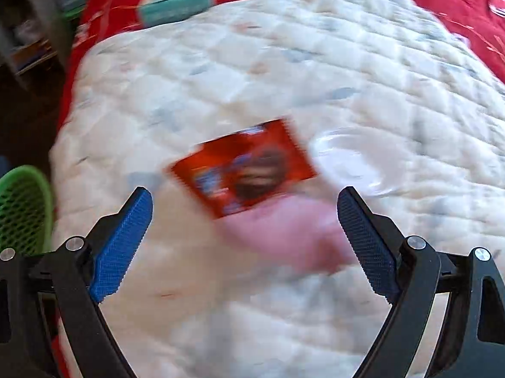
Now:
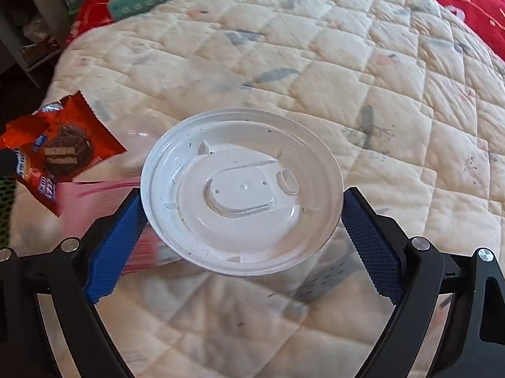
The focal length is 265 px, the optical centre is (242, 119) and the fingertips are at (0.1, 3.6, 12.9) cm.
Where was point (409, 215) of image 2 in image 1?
[458, 202]
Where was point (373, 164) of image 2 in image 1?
[429, 166]
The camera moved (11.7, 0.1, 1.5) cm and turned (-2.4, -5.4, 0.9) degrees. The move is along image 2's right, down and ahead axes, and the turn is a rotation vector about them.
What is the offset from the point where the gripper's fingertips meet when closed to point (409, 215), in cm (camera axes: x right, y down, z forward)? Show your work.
Same point in image 1: (458, 202)
Lens distortion: too large to triangulate
Depth by eye ≈ 16.2 cm
Right of the camera ≈ 12.7 cm
Down from the camera ≈ 7.4 cm
Offset = (right, down, depth) − fingertips = (12.7, 7.4, 16.2) − (0.1, 3.6, 12.9) = (12.6, 3.8, 3.3) cm
Would closing now pinch that exact spot? no
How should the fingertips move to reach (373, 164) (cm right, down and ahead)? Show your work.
Same point in image 1: (429, 166)
Lens distortion: too large to triangulate
Depth by eye ≈ 20.3 cm
Right of the camera ≈ 11.1 cm
Down from the camera ≈ 3.8 cm
Offset = (right, down, depth) − fingertips = (11.1, 3.8, 20.3) − (0.1, 3.6, 12.9) = (11.0, 0.2, 7.4) cm
Would closing now pinch that exact spot? no
